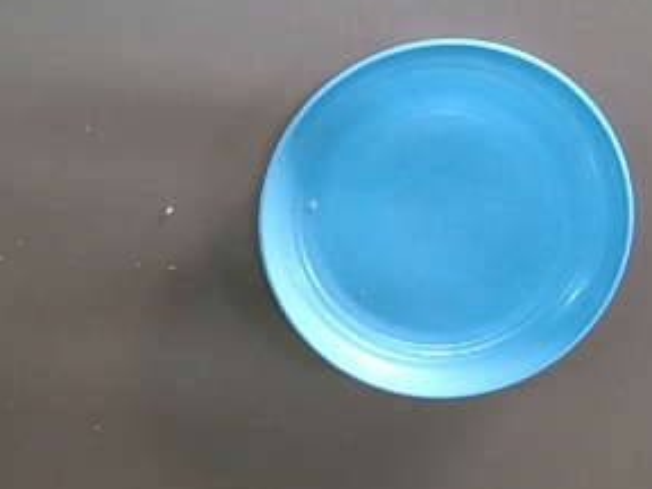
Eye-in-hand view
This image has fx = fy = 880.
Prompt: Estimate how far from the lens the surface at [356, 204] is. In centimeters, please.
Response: 48.5 cm

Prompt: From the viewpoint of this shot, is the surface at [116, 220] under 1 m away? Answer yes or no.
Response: yes

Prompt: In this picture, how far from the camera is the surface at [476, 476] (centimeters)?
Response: 54.3 cm

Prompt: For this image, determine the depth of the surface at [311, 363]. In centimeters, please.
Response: 51.9 cm

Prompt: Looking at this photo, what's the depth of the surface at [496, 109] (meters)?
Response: 0.468 m

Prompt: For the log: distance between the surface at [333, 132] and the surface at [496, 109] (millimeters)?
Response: 88 mm

